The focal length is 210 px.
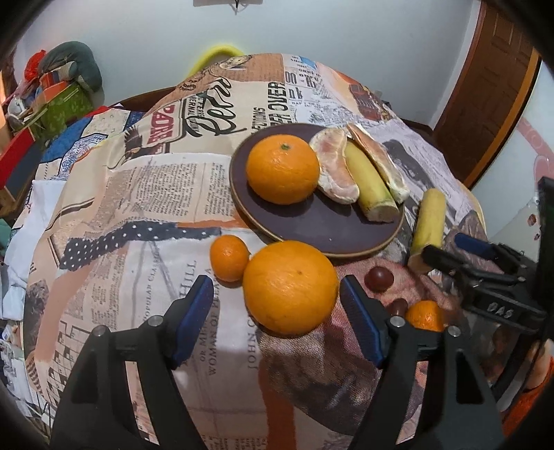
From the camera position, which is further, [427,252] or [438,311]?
[427,252]

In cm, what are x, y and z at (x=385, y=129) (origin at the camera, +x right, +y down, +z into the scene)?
(21.4, -18.8, 35.7)

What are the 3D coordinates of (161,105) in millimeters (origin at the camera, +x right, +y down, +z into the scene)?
(-305, -311, 436)

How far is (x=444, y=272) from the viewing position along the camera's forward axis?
125 mm

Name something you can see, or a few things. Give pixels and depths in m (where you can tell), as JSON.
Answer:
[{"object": "small mandarin", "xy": [229, 258], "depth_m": 0.136}, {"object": "dark round plate", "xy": [311, 231], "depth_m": 0.187}, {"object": "newspaper-print tablecloth", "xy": [139, 215], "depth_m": 0.166}, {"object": "cushion", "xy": [88, 63]}, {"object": "large orange", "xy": [291, 286], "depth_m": 0.115}]

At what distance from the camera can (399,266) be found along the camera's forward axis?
0.571ft

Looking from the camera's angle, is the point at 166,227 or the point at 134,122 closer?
the point at 166,227

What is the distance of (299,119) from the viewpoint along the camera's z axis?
0.353 m

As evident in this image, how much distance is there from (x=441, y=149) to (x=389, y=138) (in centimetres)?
207.8

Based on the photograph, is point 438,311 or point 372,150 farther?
point 372,150

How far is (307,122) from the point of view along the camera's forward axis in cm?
34.7

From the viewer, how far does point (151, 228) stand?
0.160 metres

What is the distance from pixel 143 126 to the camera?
0.257 meters

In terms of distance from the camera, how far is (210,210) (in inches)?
7.35

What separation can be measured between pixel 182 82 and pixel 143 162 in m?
0.500

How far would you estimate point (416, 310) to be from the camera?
5.01 inches

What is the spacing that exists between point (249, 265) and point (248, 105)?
36.3 cm

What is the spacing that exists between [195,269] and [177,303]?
69 mm
